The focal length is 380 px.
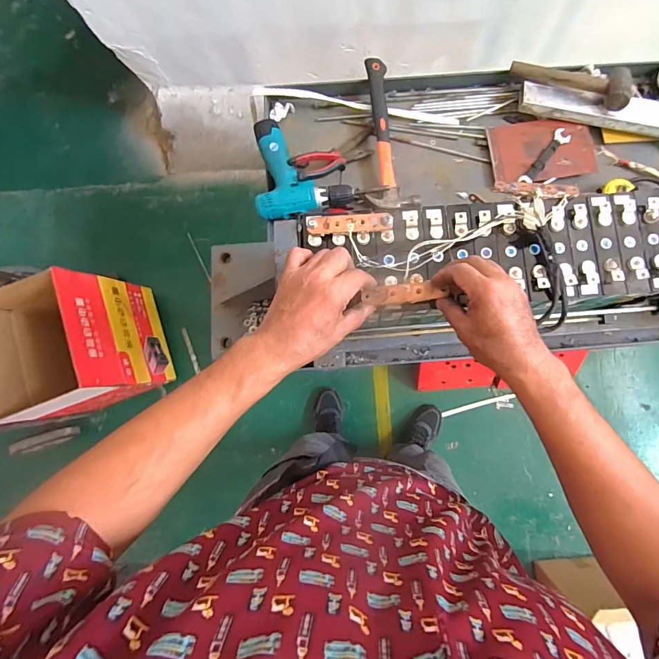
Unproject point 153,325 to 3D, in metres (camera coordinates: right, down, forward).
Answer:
(-0.594, -0.024, 1.430)

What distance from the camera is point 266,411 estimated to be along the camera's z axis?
57.27 inches

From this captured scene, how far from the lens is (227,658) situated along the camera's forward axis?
0.20m

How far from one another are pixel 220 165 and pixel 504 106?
3.714 ft

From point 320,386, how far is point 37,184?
4.522 feet

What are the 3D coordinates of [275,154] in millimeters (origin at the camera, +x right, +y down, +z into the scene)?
(-98, -345, 742)

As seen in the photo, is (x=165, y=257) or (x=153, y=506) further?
(x=165, y=257)

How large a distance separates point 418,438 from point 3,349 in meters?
1.26

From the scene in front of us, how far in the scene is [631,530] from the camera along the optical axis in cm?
30.1

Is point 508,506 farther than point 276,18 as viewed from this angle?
Yes

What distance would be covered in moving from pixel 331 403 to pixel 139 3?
4.383ft

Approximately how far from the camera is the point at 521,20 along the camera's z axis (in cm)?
103.3

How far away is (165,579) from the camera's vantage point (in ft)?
0.86

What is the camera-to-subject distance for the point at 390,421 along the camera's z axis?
139.2cm

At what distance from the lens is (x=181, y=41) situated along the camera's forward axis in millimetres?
1211

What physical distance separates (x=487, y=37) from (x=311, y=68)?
57.8 cm

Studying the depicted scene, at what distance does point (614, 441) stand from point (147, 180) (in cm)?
173.2

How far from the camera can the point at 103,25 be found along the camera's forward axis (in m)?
1.16

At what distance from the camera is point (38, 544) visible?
0.905ft

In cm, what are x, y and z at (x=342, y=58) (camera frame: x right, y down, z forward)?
(5.1, -91.3, 122.6)

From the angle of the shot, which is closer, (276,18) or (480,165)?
(480,165)

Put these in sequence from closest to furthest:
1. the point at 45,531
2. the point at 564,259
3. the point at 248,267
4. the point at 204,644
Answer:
the point at 204,644, the point at 45,531, the point at 564,259, the point at 248,267

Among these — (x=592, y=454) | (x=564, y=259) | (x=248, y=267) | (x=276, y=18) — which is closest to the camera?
(x=592, y=454)
